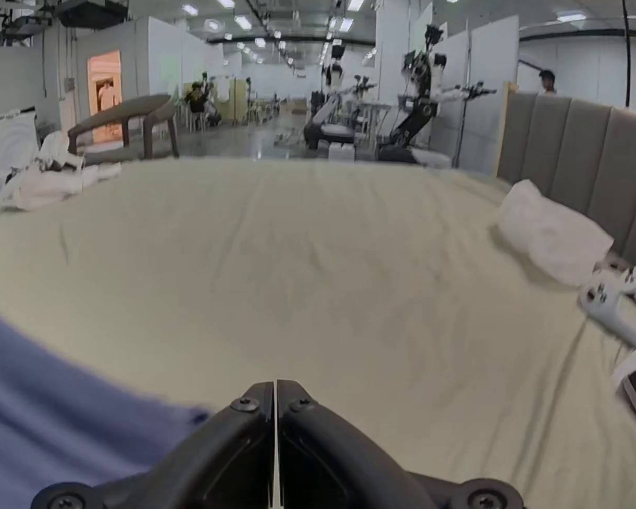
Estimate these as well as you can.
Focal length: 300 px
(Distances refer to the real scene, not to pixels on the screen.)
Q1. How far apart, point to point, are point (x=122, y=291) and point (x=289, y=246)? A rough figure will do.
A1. 23cm

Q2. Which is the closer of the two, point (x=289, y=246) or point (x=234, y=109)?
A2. point (x=289, y=246)

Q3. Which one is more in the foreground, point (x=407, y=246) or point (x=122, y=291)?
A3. point (x=122, y=291)

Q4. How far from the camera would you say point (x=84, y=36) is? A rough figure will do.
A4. 434cm

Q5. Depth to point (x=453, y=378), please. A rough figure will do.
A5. 23cm

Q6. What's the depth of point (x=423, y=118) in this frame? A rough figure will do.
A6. 243cm

